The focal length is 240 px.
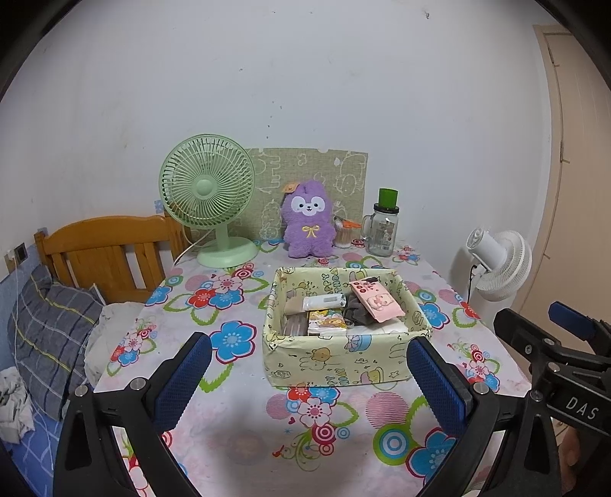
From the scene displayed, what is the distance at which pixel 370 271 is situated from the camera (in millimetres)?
362

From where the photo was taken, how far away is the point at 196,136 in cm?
37.9

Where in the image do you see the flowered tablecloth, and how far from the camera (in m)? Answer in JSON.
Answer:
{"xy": [237, 428], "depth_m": 0.218}

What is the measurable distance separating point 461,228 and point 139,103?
49.09 inches

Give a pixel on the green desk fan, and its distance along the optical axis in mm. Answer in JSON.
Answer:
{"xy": [208, 199], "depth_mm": 438}

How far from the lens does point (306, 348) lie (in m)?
0.229

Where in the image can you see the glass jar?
(382, 229)

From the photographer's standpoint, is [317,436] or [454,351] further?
[454,351]

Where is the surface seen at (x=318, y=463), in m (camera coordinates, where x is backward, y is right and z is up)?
(-0.185, 0.011, -0.208)

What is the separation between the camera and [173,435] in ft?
0.626

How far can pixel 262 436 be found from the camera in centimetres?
21.3

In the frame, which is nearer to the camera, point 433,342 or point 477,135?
point 433,342

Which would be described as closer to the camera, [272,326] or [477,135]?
[272,326]

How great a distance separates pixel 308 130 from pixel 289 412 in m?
0.664

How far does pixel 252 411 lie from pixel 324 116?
0.702 m

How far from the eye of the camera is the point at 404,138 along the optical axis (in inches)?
24.26

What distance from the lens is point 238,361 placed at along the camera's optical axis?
0.311 meters

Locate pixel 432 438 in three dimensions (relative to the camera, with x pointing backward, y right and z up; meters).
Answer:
(-0.197, 0.149, -0.205)

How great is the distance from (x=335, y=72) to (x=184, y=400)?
768 millimetres

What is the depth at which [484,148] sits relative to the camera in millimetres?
630
